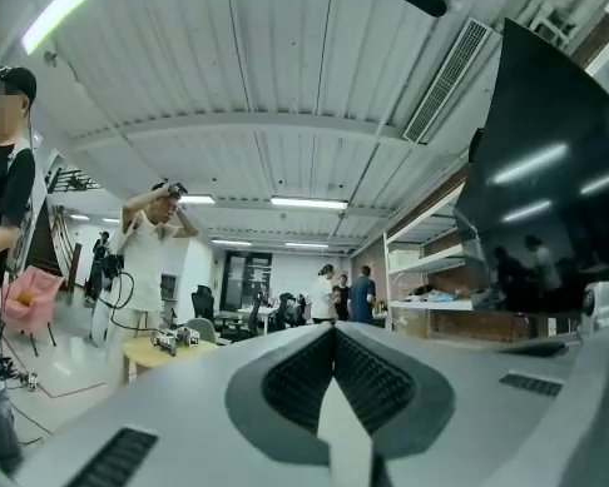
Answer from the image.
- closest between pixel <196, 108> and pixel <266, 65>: pixel <266, 65>
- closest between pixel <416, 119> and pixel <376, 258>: pixel <416, 119>
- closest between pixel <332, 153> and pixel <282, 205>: pixel <332, 153>
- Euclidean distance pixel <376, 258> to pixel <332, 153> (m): 3.09
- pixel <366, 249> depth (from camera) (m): 5.22
